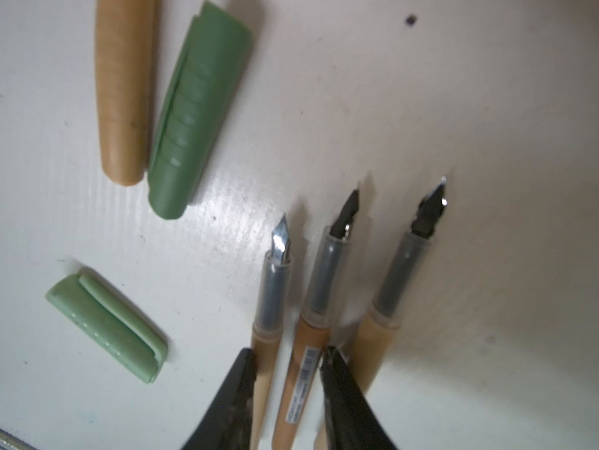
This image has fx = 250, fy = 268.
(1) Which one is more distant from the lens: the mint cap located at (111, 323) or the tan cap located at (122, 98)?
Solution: The mint cap is the more distant one.
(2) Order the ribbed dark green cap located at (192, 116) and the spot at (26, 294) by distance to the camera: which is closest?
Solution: The nearer one is the ribbed dark green cap located at (192, 116).
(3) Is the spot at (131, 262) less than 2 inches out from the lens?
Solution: no
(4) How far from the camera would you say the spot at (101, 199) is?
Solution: 3.7 inches or so.
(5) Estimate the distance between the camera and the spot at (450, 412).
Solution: About 4.1 inches.
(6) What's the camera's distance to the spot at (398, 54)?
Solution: Its depth is about 2.5 inches.
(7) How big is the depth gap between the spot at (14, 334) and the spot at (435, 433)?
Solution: by 1.1 inches
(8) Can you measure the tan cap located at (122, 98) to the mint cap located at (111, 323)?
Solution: I get 3.6 inches.
